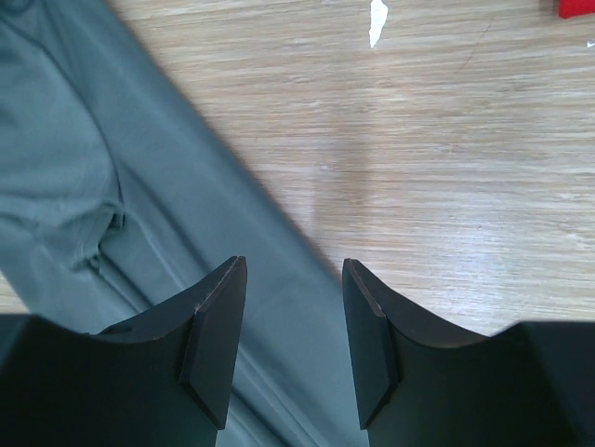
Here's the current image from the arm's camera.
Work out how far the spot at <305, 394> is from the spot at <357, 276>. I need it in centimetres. About 18 centimetres.
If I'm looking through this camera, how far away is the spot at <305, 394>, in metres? About 0.26 metres.
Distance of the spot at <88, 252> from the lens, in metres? About 0.29 metres.
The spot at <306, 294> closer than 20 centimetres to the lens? Nope.
